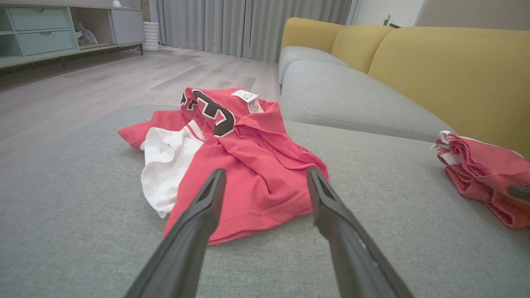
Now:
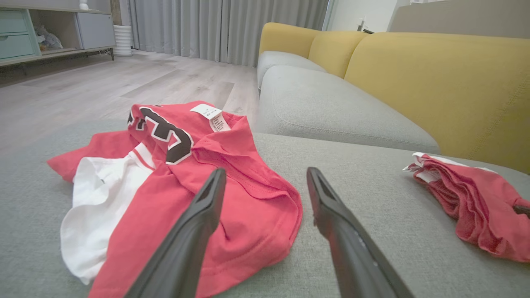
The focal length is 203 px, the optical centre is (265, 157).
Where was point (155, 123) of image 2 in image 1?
[206, 103]
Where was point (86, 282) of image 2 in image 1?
[162, 216]
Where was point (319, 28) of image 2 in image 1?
[343, 22]
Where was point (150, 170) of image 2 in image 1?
[201, 142]
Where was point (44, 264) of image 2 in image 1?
[126, 205]
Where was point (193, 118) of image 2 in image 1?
[235, 101]
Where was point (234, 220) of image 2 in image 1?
[275, 177]
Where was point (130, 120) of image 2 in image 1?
[183, 100]
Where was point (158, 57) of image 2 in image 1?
[184, 53]
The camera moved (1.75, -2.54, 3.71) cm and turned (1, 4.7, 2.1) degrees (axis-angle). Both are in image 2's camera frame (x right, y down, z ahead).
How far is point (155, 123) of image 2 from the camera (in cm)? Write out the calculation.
Match in image 1: (206, 103)
Lens distortion: small
Corrected for the turn = (206, 103) rotated by (-1, -4.7, -2.1) degrees = (186, 108)
Disparity in x = 186 - 155 = 31 px
Pixels from centre = 186 - 265 = -79 px
Depth = (focal length * move right - pixels from centre * move ahead) / disparity = (203 * 1.75 - (-79) * 3.71) / 31 = (355.25 - (-293.09)) / 31 = 648.34 / 31 = 20.9 cm
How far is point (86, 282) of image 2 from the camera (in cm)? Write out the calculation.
Match in image 1: (162, 216)
Lens distortion: too large to triangulate
Estimated depth ≈ 12.3 cm
